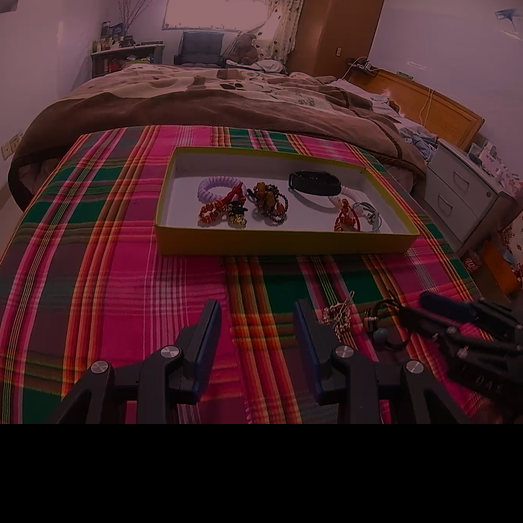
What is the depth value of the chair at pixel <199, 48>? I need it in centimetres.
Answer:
Roughly 220.3 cm
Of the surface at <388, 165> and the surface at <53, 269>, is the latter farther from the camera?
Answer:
No
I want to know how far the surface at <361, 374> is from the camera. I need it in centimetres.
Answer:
Roughly 5.9 cm
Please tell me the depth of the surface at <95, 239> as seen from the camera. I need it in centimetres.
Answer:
Roughly 18.7 cm
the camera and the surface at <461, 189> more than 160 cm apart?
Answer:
No
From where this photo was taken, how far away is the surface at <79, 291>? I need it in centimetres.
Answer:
Roughly 14.3 cm
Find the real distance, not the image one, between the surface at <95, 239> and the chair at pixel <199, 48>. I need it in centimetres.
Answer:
Roughly 281.9 cm
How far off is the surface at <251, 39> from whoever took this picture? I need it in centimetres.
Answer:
Roughly 221.9 cm
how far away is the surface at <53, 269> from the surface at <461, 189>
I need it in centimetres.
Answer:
Roughly 124.4 cm
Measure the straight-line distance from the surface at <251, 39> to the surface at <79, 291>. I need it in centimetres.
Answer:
Roughly 291.6 cm
